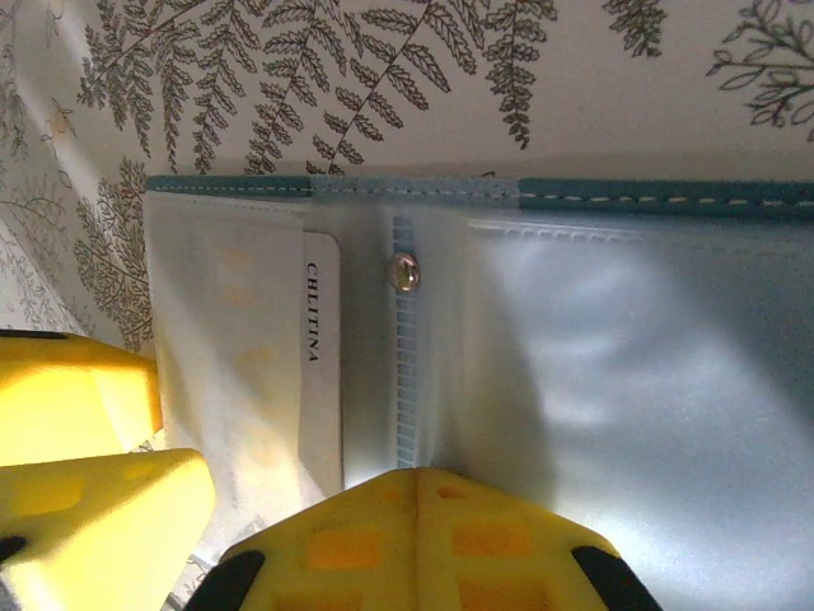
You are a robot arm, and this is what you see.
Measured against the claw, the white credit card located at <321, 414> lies left.
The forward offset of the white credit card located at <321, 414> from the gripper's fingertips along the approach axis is 1.3 cm.
